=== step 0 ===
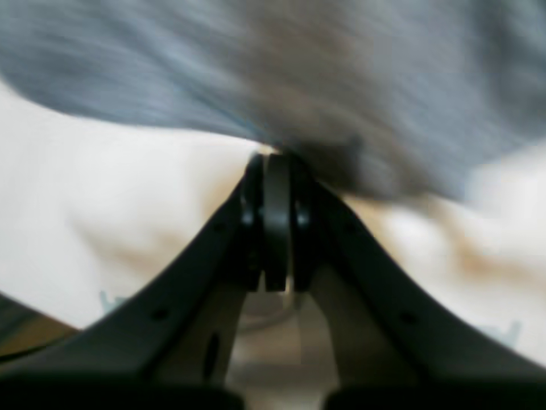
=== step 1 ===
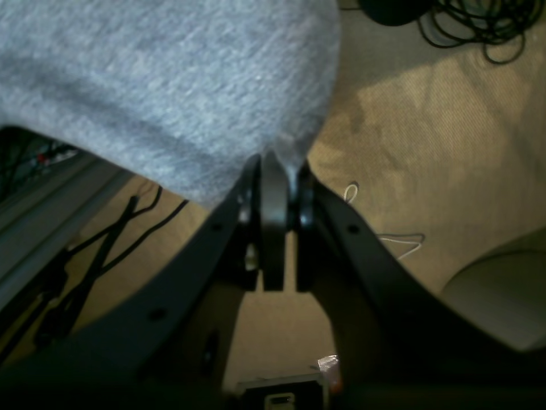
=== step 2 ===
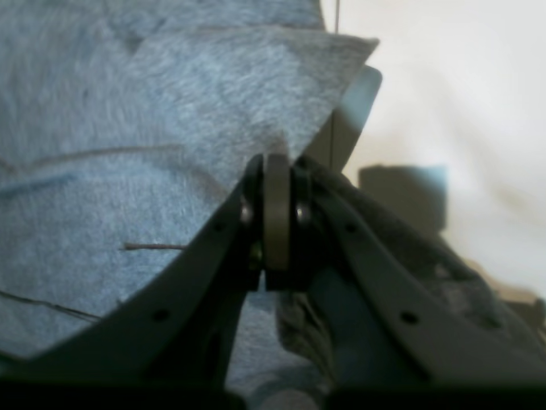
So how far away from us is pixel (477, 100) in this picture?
about 13.4 cm
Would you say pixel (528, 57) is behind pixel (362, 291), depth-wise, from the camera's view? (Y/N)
Y
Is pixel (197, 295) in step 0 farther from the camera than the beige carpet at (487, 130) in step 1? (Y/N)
N
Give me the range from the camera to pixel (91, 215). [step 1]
about 37.7 cm
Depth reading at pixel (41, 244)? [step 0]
about 14.9 cm
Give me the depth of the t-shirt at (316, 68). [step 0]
about 10.3 cm
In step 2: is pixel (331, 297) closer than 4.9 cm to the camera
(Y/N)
N
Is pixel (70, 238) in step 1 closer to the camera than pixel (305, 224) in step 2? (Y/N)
N
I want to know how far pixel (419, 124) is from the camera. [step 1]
about 84.7 cm
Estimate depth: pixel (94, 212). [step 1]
about 38.2 cm
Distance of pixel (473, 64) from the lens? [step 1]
about 75.5 cm
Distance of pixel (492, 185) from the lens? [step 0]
about 10.5 cm
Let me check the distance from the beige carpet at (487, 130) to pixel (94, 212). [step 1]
about 95.4 cm
